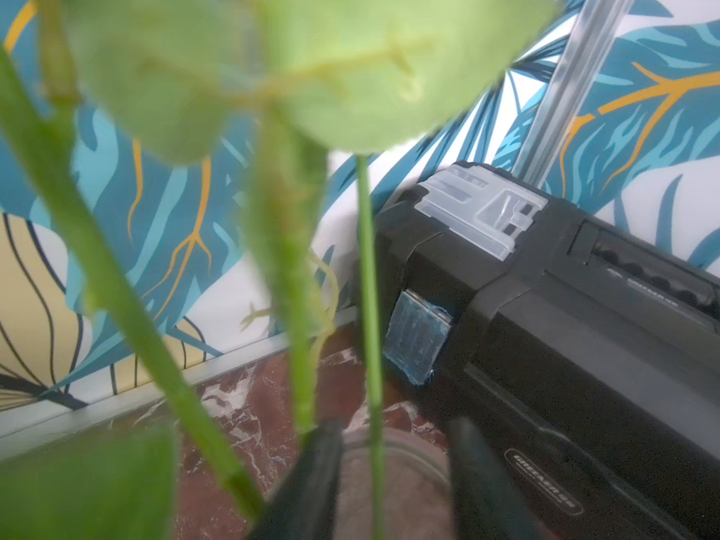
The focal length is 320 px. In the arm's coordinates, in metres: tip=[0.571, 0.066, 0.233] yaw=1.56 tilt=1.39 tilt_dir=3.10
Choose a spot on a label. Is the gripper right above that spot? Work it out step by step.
Label: pixel (516, 458)
Going straight down, the gripper lands at: (377, 485)
Error right in the picture: about 0.127 m
Error up in the picture: about 0.067 m
Picture right, in the arm's axes = (cos(yaw), sin(yaw)) = (cos(1.56), sin(1.56)) = (0.011, 1.000)
Picture up, in the arm's axes = (-sin(yaw), cos(yaw)) = (-1.000, 0.011)
Move = error right * picture right + error up * picture up = 0.127 * (0.011, 1.000) + 0.067 * (-1.000, 0.011) = (-0.066, 0.128) m
Goal = tip + move = (0.571, 0.066) + (-0.066, 0.128) = (0.505, 0.194) m
Distance to move = sqrt((-0.066)^2 + 0.128^2) = 0.144 m
Lined up (within 0.02 m)? 0.144 >= 0.02, so no
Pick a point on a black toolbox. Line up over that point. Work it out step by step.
Black toolbox: pixel (635, 379)
Going straight down, the gripper lands at: (377, 485)
Error right in the picture: about 0.152 m
Error up in the picture: about 0.063 m
Picture right, in the arm's axes = (cos(yaw), sin(yaw)) = (cos(1.56), sin(1.56)) = (0.011, 1.000)
Picture up, in the arm's axes = (-sin(yaw), cos(yaw)) = (-1.000, 0.011)
Move = error right * picture right + error up * picture up = 0.152 * (0.011, 1.000) + 0.063 * (-1.000, 0.011) = (-0.061, 0.153) m
Goal = tip + move = (0.571, 0.066) + (-0.061, 0.153) = (0.510, 0.219) m
Distance to move = sqrt((-0.061)^2 + 0.153^2) = 0.165 m
Lined up before the move (within 0.02 m)? 0.165 >= 0.02, so no
